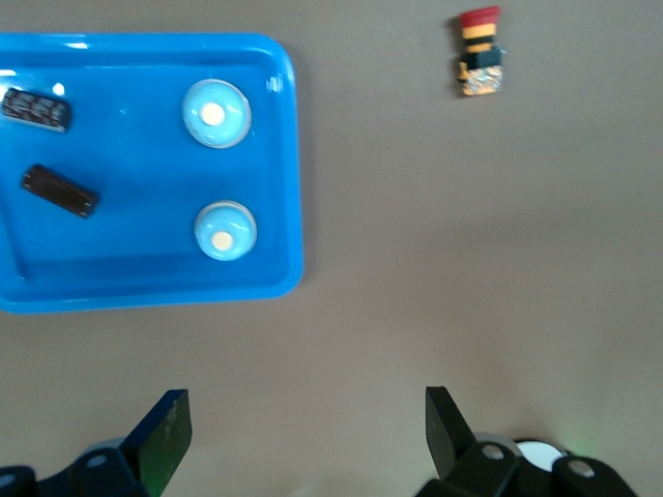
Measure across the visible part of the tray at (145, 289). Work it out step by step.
Real size ≈ 26.7 cm
Edges: (152, 33), (152, 305)
Size in pixels = 305 - 33 = 272 px
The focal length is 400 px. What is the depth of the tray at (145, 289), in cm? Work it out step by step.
Depth = focal length * real size / size in pixels = 400 * 26.7 / 272 = 39.3 cm
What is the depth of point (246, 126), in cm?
39.2
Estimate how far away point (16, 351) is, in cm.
46.4
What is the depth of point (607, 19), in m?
0.41
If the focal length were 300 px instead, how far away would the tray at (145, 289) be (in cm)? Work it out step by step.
Depth = focal length * real size / size in pixels = 300 * 26.7 / 272 = 29.4 cm
